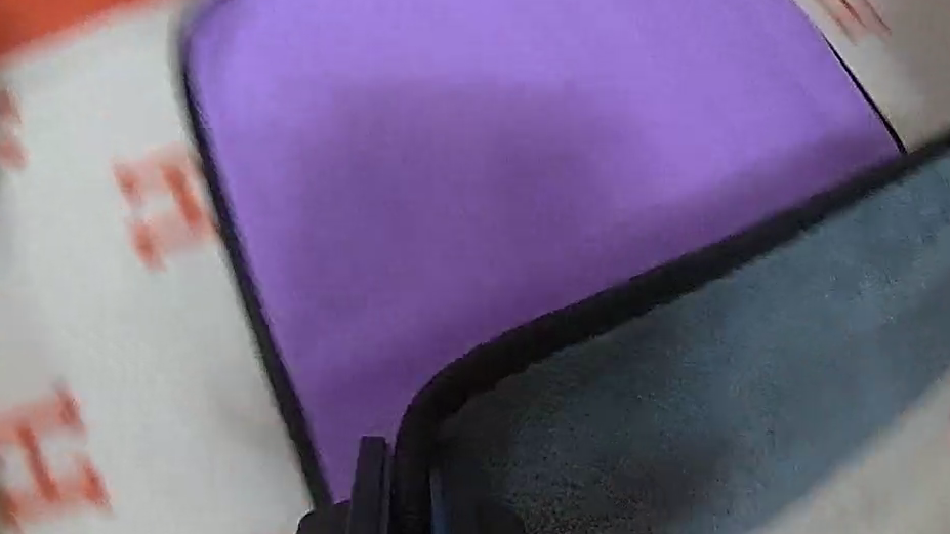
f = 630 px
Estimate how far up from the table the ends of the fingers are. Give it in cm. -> The tips are 6.4 centimeters up.
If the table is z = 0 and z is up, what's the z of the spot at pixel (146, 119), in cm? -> Its height is 0.0 centimeters.
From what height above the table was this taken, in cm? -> It's 19.8 centimeters up.
